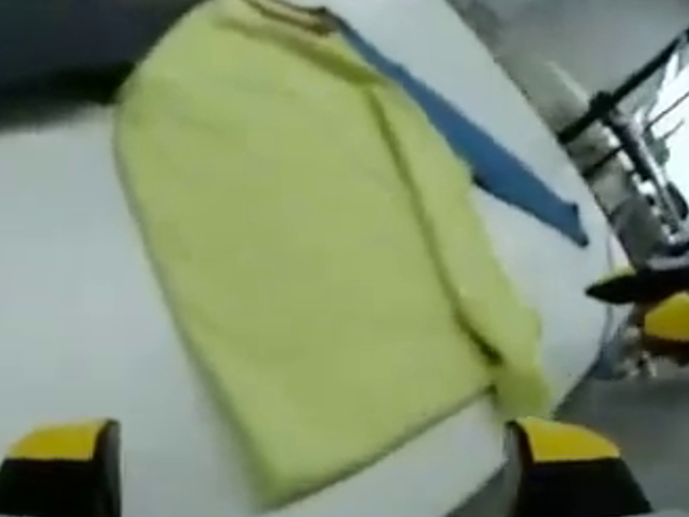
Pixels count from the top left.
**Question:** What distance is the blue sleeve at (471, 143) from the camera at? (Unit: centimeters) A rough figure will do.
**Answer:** 47

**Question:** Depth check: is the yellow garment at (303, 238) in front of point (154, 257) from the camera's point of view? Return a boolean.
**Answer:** False

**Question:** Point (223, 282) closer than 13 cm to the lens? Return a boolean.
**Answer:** False

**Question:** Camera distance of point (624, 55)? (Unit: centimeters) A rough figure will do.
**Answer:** 357

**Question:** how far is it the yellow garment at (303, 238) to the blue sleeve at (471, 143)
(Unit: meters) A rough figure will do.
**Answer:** 0.31

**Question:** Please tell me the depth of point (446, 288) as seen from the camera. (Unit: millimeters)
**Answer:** 288

